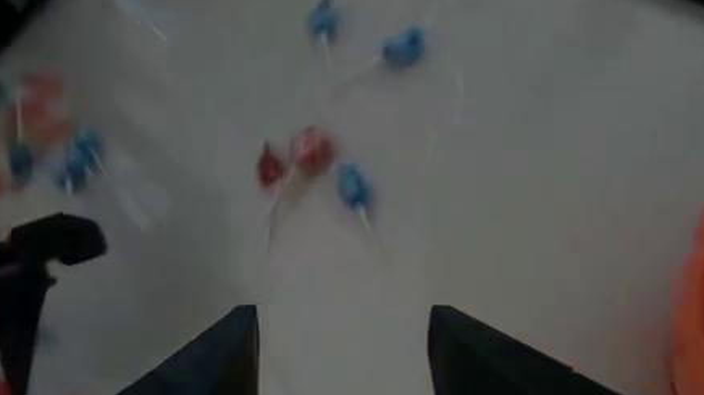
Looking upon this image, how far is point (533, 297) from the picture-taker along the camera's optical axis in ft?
1.034

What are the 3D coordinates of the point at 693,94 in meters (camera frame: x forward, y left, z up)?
(0.337, -0.202, 0.061)

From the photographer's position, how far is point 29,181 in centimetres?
49.4

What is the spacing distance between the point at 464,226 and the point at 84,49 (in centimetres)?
45.2

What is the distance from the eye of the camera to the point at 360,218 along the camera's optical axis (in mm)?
369

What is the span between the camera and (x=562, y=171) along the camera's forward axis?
34.1 centimetres

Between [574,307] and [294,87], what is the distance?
264 millimetres

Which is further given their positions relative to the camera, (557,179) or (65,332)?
(65,332)

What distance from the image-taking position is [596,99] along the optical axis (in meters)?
0.354

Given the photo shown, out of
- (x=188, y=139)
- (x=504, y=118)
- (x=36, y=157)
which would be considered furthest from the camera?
(x=36, y=157)

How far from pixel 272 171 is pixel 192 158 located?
81mm

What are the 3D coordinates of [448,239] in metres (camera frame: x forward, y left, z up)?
(0.344, -0.061, -0.028)

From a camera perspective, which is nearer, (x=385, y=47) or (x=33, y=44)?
(x=385, y=47)

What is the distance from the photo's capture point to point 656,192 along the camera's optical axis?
1.049 ft

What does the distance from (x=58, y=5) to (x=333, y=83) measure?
39.7 cm

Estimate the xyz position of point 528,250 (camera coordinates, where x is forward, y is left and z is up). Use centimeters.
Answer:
(32.7, -10.6, -3.3)

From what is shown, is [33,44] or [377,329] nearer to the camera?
[377,329]

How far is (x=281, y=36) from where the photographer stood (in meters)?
0.463

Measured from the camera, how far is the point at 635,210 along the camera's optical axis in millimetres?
319

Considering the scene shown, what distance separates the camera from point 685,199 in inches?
12.37

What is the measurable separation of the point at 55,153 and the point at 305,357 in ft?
1.121

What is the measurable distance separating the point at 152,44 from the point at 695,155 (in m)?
0.459

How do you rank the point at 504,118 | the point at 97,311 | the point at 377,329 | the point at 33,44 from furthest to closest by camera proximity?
1. the point at 33,44
2. the point at 97,311
3. the point at 504,118
4. the point at 377,329
